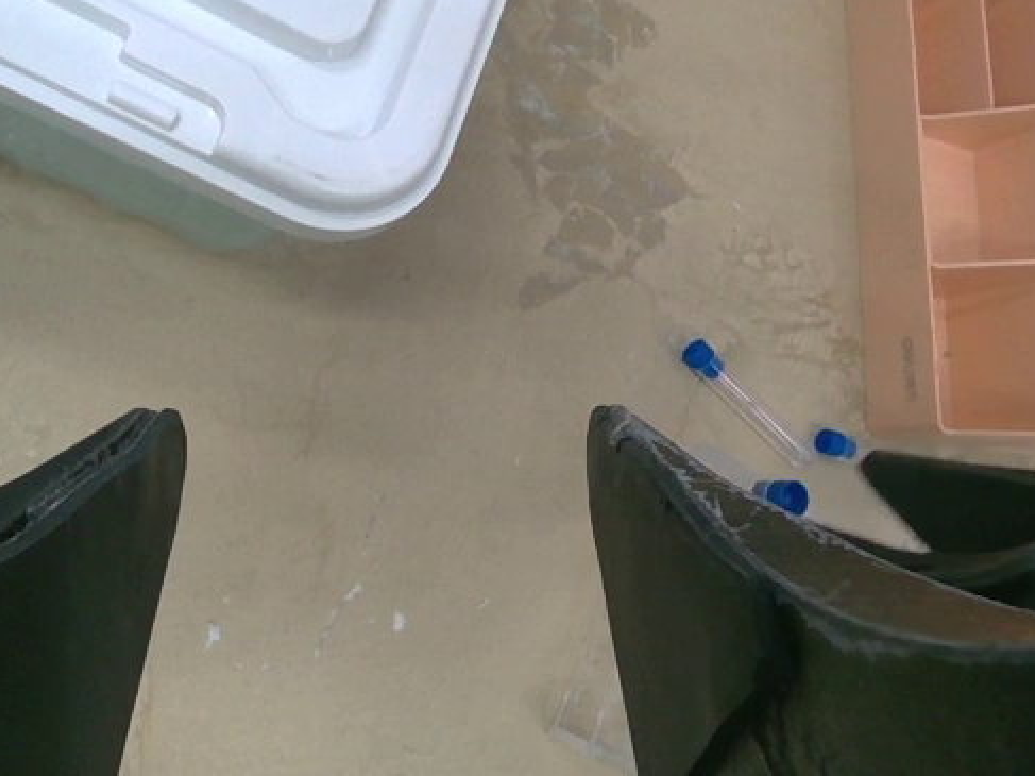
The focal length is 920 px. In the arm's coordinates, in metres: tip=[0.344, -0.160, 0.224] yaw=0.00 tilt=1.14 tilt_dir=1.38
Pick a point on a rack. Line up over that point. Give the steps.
Rack: pixel (1014, 328)
Spot straight below the gripper: (187, 485)
Gap right in the image ≈ 0.402 m
Gap up in the image ≈ 0.084 m
Image right, in the arm's axes = (cos(yaw), sin(yaw)) = (cos(0.00), sin(0.00)) = (1.000, 0.000)
Image up, in the arm's axes = (-sin(yaw), cos(yaw)) = (0.000, 1.000)
Move = gap right × image right + gap up × image up = 0.402 × (1.000, 0.000) + 0.084 × (0.000, 1.000) = (0.402, 0.084) m
Target = tip + move = (0.344, -0.160) + (0.402, 0.084) = (0.746, -0.076) m
Distance to move = √(0.402² + 0.084²) = 0.411 m
Lined up before the move (within 0.02 m)? 0.411 ≥ 0.02, so no
